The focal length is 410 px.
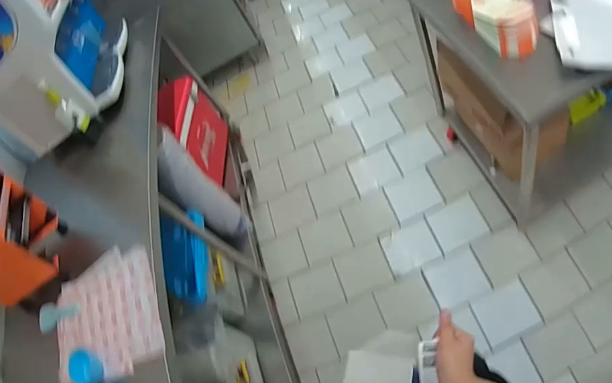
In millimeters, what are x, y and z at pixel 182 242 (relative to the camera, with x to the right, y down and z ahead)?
(-410, 179, 1330)

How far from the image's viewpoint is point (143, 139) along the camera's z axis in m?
1.26

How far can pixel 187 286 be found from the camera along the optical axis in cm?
125.8

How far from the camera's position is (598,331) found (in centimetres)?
101.8

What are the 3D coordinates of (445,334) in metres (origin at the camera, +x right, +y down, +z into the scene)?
(0.186, 0.207, 0.530)

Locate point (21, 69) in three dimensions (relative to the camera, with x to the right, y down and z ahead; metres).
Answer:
(-0.826, -0.293, 0.930)

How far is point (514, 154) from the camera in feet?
4.05

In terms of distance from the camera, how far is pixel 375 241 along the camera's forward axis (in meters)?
1.58

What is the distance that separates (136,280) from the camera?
825 millimetres

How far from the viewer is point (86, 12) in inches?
51.38

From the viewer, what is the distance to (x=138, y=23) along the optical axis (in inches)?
61.72

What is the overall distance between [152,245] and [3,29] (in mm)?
720

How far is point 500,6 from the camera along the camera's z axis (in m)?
0.75
